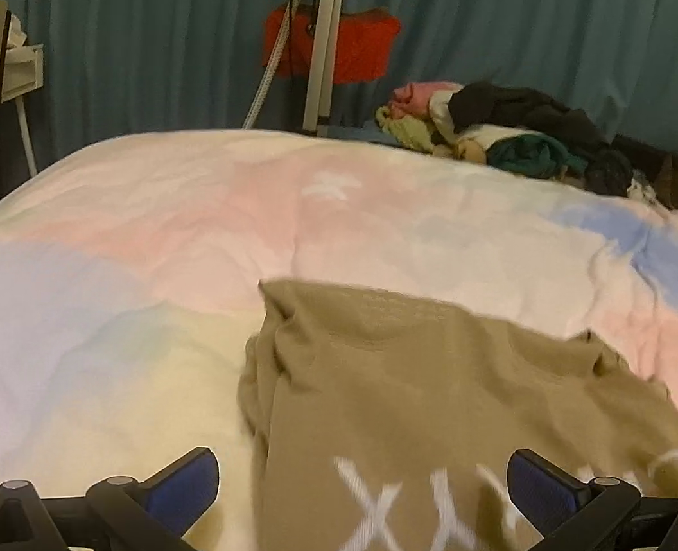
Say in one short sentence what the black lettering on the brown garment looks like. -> The lettering on the brown garment is white, not black, and includes what looks like an X.
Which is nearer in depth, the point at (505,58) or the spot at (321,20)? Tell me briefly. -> Should be the spot at (321,20).
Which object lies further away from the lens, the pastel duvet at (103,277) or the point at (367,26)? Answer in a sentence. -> The point at (367,26) is deeper.
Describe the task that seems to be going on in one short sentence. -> The gripper seems to be folding or handling a brown garment on a bed.
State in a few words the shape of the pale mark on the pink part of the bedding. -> Roughly star-shaped
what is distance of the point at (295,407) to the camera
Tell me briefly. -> Depth: 0.198 metres.
